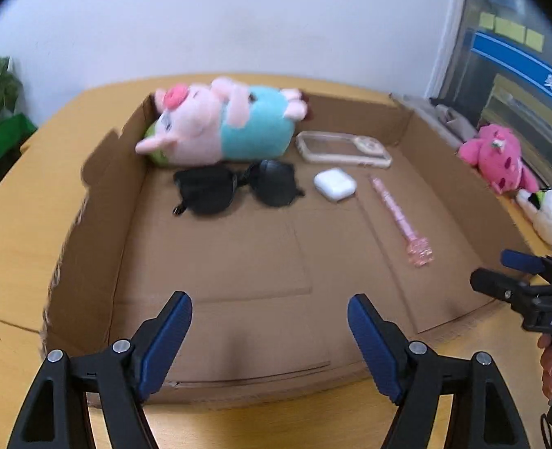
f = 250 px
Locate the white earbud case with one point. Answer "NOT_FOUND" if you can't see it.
334,184
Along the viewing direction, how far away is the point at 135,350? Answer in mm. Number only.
66
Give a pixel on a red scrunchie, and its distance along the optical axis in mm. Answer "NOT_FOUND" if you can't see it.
NOT_FOUND
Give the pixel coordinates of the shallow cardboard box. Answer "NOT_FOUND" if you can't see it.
79,271
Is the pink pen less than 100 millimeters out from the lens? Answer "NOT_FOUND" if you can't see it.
no
